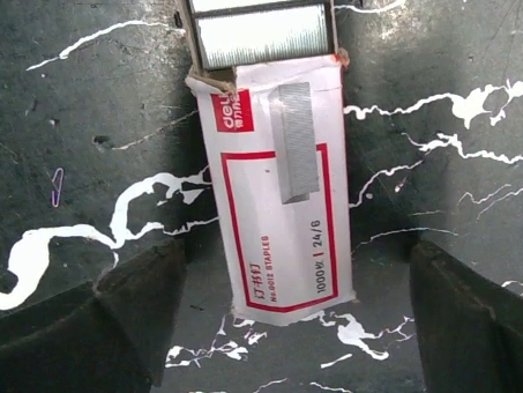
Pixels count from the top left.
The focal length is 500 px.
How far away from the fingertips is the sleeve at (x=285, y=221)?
1.1 inches

